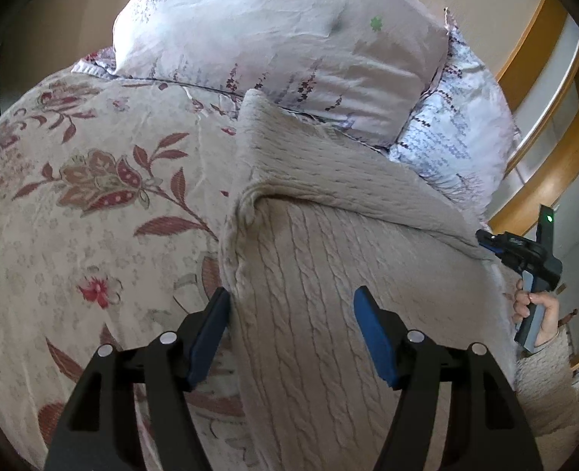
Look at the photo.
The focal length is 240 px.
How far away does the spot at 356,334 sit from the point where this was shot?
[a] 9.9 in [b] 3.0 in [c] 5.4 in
[c]
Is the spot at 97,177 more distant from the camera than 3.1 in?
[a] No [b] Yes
[b]
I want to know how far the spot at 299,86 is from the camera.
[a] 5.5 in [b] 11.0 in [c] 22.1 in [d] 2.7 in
[b]
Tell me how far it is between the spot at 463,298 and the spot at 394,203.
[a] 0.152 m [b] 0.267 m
[a]
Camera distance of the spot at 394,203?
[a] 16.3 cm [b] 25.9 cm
[b]
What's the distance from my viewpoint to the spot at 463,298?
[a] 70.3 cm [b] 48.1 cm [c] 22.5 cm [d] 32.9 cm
[c]
